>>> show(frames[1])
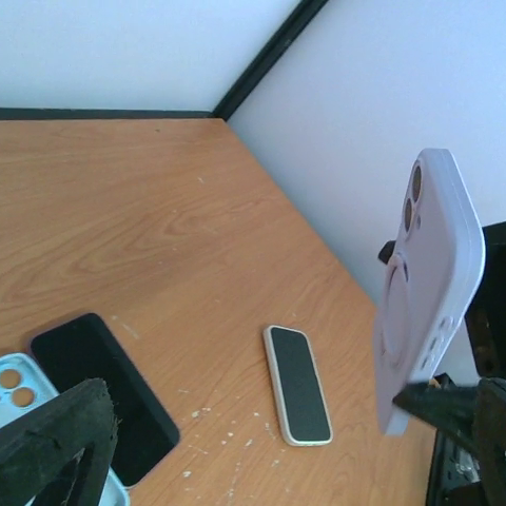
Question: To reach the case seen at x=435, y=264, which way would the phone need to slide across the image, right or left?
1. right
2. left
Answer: 1

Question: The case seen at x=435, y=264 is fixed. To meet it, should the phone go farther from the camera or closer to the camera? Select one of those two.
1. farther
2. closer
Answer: 2

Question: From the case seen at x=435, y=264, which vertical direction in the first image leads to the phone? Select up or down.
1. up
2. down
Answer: 2

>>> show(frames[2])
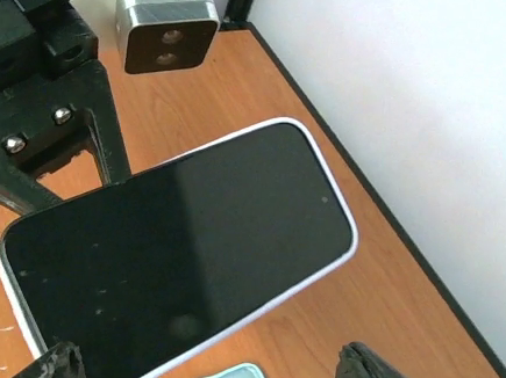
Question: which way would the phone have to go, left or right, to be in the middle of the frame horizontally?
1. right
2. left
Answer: 1

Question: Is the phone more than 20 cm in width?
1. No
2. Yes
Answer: 1

